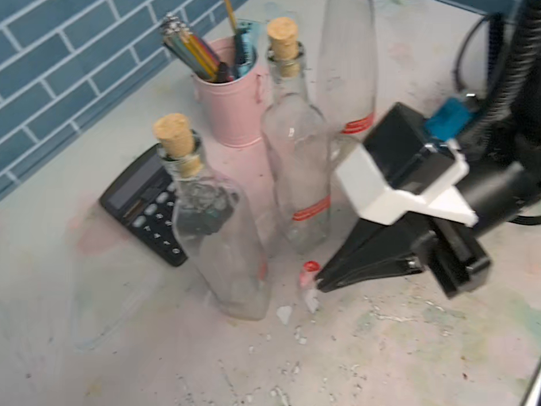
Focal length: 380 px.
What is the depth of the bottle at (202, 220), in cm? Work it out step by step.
Actual size ~ 6.3 cm
Edges: (174, 231), (248, 205)
Apparent size = sqrt((248 - 174)**2 + (231 - 205)**2) = 78 px
Depth = focal length * actual size / apparent size = 380 * 6.3 / 78 = 30.7 cm
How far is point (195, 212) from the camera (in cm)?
29.4
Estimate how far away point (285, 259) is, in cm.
49.1
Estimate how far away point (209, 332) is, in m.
0.454
